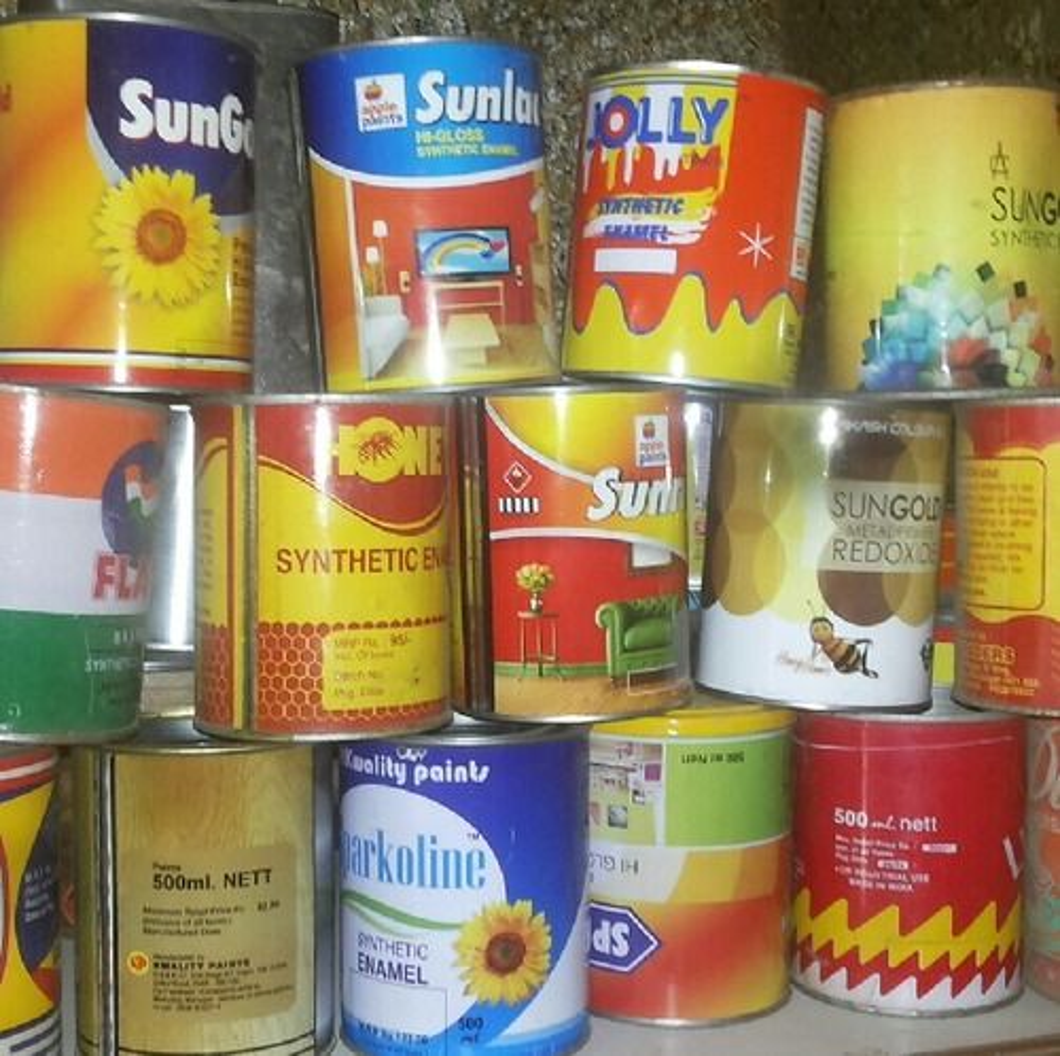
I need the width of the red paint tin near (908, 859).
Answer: 8.3 centimeters
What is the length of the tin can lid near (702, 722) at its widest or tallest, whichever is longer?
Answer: 7.3 centimeters
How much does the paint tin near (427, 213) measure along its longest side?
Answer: 12.3 centimeters
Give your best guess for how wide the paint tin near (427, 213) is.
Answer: 8.2 centimeters
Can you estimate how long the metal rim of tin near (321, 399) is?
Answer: 8.7 centimeters
